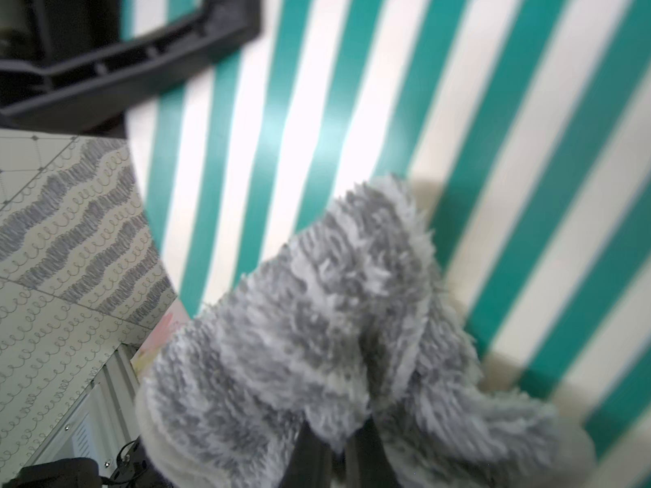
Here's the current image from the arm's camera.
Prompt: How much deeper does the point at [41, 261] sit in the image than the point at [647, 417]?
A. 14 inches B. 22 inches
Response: A. 14 inches

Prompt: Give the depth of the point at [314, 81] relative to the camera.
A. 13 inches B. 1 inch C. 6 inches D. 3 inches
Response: D. 3 inches

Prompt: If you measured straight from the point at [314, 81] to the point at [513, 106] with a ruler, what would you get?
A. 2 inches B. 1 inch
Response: A. 2 inches

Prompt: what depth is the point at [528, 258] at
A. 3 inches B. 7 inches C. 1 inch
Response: A. 3 inches

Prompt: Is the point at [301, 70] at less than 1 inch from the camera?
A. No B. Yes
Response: A. No

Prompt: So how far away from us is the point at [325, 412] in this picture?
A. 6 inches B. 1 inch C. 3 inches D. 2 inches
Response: C. 3 inches

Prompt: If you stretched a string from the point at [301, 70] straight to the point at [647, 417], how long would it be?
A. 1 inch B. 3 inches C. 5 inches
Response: C. 5 inches

